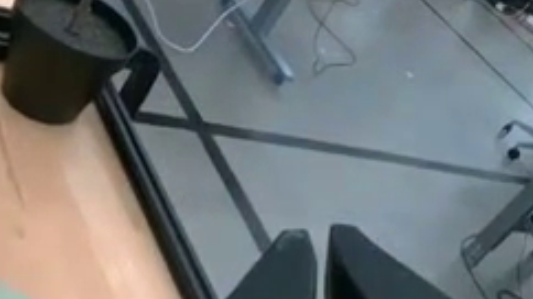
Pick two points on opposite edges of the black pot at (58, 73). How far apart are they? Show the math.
Physical size: about 9.5 cm
Opposite edges: (11, 29), (105, 82)
Size in the image = sqrt((105 - 11)^2 + (82 - 29)^2) = 108 px
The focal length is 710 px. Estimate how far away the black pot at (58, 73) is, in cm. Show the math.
Depth = focal length * physical size / size in the image = 710 * 9.5 / 108 = 62.5 cm
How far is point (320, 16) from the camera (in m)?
4.093
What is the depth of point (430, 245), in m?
2.715
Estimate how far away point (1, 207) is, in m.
0.568
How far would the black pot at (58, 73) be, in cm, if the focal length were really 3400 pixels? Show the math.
Depth = focal length * physical size / size in the image = 3400 * 9.5 / 108 = 299.1 cm
